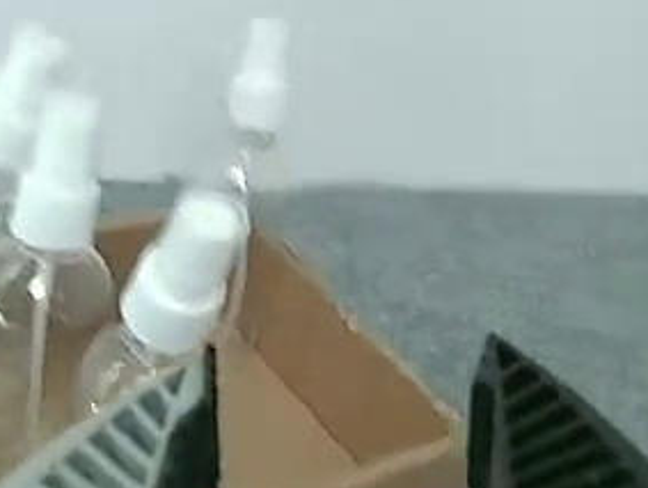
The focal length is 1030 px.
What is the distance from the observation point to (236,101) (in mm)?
393

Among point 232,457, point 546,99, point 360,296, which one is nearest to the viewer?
point 232,457

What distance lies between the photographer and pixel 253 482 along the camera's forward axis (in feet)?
1.223

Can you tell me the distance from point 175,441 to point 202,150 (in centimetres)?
47.3

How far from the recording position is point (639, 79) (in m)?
0.668

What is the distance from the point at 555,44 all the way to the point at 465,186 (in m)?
0.104

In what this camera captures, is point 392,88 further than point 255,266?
Yes

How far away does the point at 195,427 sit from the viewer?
0.380 feet

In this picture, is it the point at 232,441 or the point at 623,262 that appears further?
the point at 623,262

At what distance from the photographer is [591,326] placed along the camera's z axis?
0.515 meters

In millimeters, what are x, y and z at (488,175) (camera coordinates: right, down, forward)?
(106, -44, 659)

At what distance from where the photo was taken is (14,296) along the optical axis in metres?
0.299

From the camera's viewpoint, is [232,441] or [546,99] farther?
[546,99]

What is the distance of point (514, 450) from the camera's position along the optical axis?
0.343 ft

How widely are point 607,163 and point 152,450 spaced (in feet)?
2.002

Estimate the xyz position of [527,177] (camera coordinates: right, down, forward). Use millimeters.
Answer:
(131, -43, 658)

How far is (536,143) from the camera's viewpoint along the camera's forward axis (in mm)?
665

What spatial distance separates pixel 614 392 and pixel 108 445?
0.395 metres

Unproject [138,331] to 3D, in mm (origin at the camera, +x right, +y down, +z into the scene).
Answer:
(-47, 22, 263)

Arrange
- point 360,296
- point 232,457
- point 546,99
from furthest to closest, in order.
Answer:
point 546,99 → point 360,296 → point 232,457

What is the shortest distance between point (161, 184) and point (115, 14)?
0.302ft

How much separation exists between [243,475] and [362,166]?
11.16 inches

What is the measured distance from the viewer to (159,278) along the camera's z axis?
0.252 metres
